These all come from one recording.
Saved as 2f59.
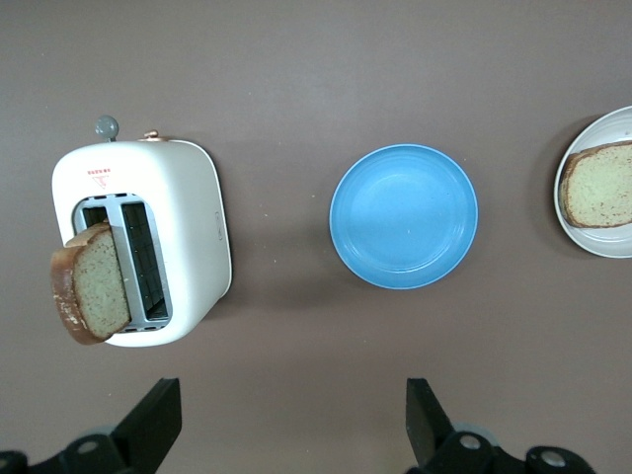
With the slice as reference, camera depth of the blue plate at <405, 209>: farther.
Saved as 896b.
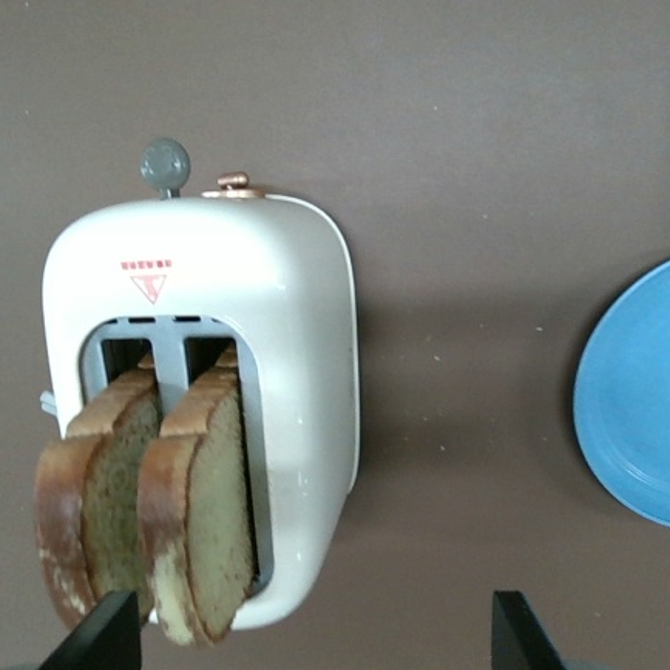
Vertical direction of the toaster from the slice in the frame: up
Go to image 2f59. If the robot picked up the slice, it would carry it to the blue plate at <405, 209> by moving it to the right in the frame.
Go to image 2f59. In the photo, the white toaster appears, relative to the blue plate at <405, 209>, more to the left.
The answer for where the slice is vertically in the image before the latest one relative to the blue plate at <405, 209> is down.
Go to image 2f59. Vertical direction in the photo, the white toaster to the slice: down.
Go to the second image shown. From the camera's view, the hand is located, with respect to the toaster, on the right.
